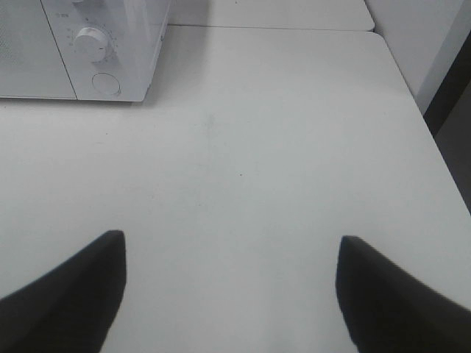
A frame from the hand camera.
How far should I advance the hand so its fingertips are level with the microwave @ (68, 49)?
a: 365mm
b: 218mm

a

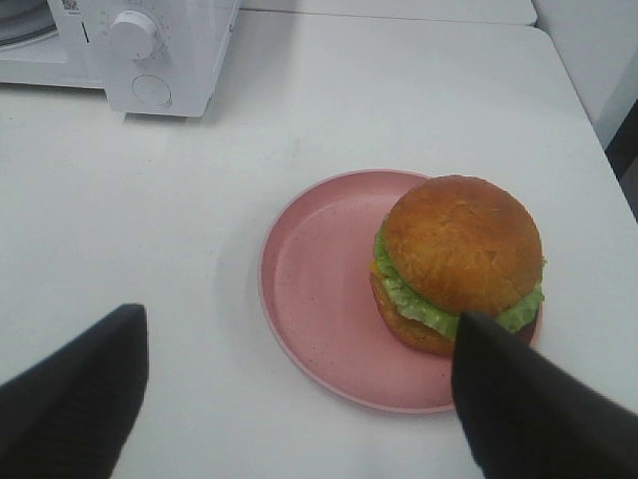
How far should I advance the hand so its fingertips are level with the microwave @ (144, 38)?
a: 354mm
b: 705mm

a

